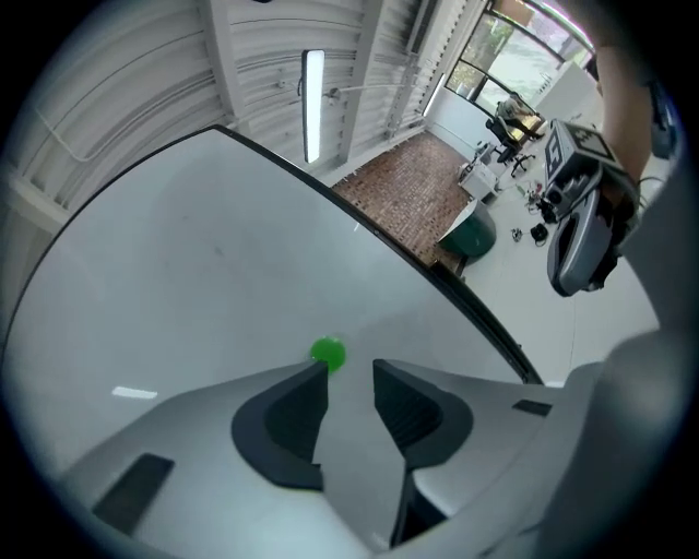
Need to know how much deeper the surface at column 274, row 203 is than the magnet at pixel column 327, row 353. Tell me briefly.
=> 2.4in.
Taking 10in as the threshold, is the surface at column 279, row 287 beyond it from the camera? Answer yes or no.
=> No.
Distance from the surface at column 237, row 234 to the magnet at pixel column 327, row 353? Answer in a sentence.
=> It's about 7.3in.
